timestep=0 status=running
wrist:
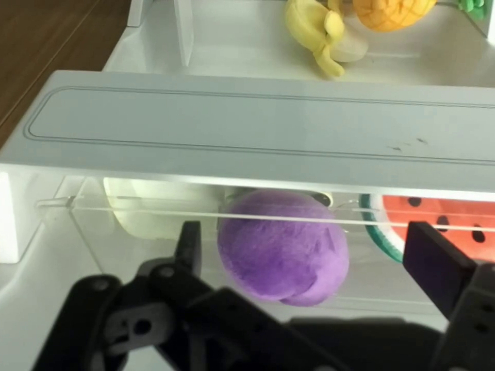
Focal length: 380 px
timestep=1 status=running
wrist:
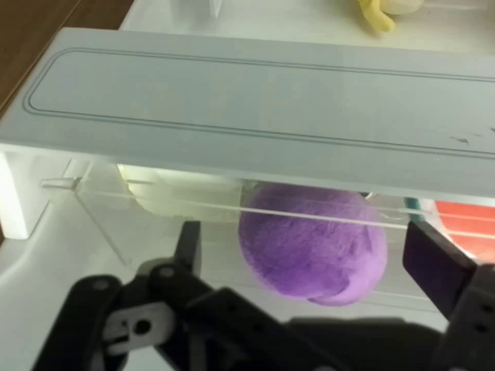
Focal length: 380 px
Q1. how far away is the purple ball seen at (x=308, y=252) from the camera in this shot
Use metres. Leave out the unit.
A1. 0.181

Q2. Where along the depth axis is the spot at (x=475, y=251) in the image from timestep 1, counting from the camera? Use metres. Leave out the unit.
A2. 0.209

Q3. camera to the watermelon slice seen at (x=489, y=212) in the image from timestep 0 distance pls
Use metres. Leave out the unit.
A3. 0.243

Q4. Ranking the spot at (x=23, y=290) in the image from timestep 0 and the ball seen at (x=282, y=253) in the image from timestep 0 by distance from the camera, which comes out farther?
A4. spot at (x=23, y=290) in the image from timestep 0

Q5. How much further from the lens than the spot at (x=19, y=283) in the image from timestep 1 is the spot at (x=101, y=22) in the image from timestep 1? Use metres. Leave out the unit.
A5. 0.560

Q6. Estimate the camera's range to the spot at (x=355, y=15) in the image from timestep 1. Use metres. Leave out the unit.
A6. 0.500

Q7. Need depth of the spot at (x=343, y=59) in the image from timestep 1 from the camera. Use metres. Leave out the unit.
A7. 0.194

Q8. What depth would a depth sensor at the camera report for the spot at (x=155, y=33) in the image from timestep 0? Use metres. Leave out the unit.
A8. 0.498

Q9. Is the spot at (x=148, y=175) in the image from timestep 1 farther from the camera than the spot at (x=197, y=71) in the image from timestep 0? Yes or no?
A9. No

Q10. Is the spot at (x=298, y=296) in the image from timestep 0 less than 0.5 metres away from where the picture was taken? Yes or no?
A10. Yes

